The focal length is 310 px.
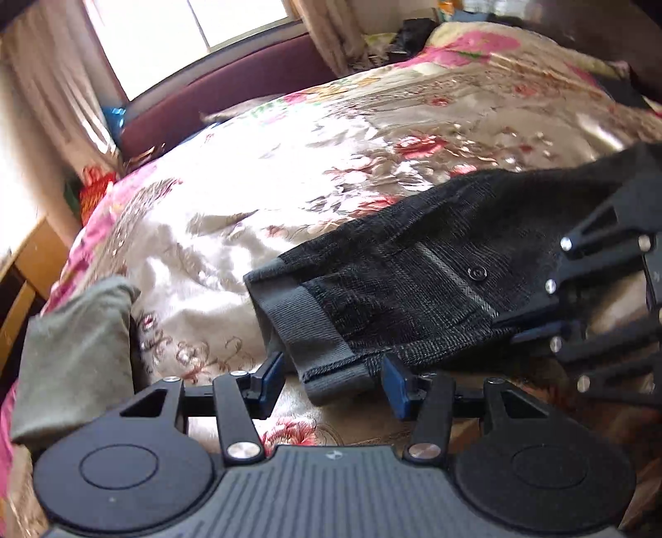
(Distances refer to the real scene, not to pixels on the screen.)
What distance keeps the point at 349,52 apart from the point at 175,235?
2.172 meters

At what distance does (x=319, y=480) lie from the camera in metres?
0.052

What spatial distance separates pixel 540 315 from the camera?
14.1 centimetres

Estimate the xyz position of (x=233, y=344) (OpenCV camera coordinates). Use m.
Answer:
(-0.095, 0.054, 0.279)

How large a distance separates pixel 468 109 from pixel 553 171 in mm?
423

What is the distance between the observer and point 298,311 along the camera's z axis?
231mm

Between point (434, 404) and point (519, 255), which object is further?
point (519, 255)

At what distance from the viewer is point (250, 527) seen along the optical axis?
1.52 inches

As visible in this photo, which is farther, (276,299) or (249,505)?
(276,299)

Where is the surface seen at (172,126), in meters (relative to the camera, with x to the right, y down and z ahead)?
(-1.150, -1.149, 1.771)

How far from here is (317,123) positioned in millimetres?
684

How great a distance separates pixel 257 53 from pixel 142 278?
2.114 m

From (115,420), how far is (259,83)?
7.627ft

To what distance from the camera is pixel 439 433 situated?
0.067 meters

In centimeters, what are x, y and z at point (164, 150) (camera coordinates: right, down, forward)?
(-116.9, -94.9, 176.1)

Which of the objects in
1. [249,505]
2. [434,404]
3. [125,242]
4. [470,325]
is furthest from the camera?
[125,242]

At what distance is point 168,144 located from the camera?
1813mm

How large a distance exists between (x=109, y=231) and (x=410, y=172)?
0.792 m

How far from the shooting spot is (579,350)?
108mm

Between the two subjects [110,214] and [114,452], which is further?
[110,214]

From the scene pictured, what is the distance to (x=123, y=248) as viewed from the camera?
1.686 feet

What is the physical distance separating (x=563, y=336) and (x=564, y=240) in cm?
5.8

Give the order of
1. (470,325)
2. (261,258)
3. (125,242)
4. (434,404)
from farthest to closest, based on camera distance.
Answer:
1. (125,242)
2. (261,258)
3. (470,325)
4. (434,404)
